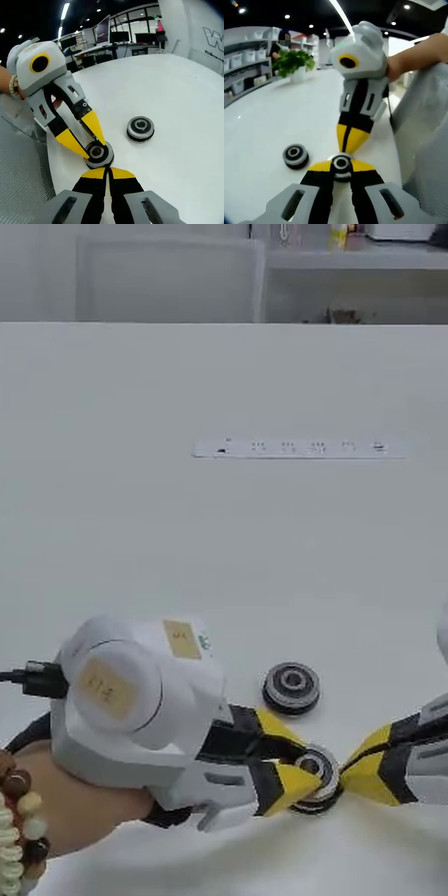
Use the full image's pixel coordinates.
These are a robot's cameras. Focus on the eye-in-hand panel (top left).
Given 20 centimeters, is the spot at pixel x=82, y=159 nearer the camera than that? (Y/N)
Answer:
Y
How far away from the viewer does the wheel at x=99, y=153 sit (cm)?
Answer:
12.0 centimeters
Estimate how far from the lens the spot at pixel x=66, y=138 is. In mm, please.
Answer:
107 millimeters
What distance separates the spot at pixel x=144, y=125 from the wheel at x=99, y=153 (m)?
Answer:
0.076 meters
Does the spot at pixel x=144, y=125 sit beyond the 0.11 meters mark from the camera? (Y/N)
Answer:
Y
